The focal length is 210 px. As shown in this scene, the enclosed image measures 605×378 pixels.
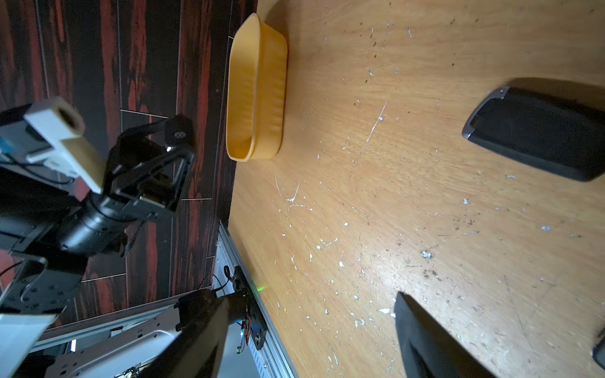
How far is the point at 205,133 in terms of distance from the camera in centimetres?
63.1

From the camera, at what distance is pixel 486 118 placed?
0.502 ft

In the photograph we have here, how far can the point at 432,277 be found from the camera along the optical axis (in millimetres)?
196

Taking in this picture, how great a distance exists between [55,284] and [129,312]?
0.580m

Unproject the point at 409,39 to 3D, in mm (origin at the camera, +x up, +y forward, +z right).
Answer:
(139, 213, 104)

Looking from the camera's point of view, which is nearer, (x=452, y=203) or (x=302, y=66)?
(x=452, y=203)

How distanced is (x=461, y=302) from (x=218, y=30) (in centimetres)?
70.6

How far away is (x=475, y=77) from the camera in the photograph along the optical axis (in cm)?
17.0

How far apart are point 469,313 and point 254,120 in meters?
0.359

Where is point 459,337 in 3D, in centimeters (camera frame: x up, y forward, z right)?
(-11.8, 17.8, 12.9)

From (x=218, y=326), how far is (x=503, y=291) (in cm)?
19.6

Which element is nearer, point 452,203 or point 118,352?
point 452,203

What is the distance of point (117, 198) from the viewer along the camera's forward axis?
229 mm

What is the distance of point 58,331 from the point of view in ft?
1.974

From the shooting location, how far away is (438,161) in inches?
7.55

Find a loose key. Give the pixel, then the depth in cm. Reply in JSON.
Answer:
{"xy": [537, 134], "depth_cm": 13.1}

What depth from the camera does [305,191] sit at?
13.94 inches

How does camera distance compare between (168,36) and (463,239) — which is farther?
(168,36)
